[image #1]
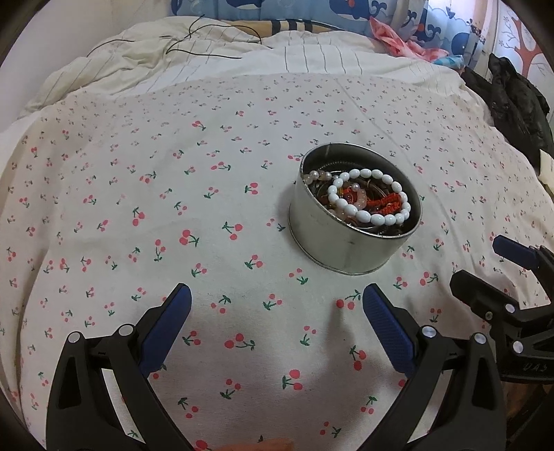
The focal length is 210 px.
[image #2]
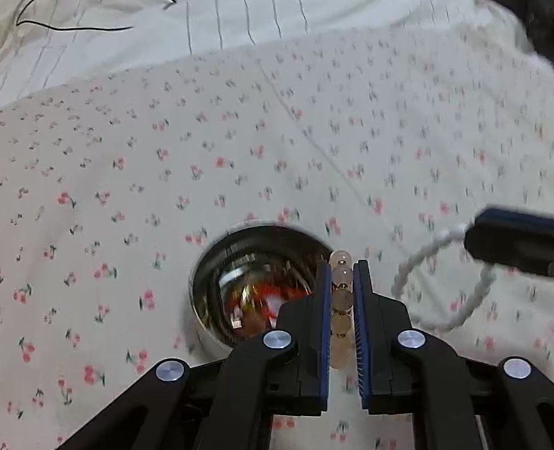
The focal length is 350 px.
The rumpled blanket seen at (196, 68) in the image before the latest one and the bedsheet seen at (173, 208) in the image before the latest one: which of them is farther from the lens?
the rumpled blanket
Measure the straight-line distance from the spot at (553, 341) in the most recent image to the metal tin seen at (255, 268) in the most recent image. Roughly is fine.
233 millimetres
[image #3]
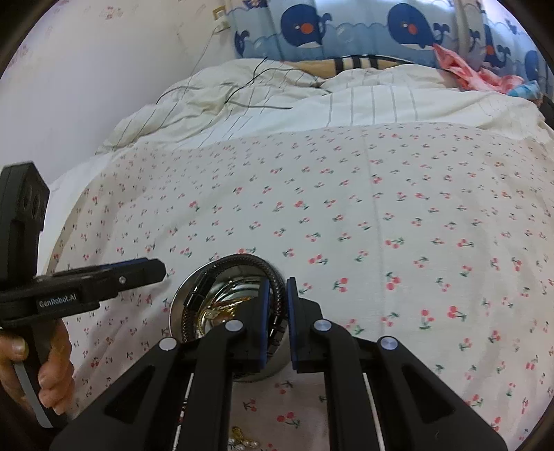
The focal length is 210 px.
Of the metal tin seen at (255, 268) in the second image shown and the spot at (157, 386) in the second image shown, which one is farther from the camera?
the metal tin seen at (255, 268) in the second image shown
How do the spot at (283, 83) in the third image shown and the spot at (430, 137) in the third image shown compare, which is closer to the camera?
the spot at (430, 137) in the third image shown
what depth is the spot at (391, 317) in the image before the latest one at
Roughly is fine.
93 millimetres
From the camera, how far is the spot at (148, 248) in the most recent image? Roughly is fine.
274 millimetres
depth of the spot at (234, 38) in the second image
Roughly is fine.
531 millimetres
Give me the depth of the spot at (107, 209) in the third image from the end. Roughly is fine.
167 millimetres
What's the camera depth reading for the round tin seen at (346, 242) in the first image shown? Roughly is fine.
122 millimetres
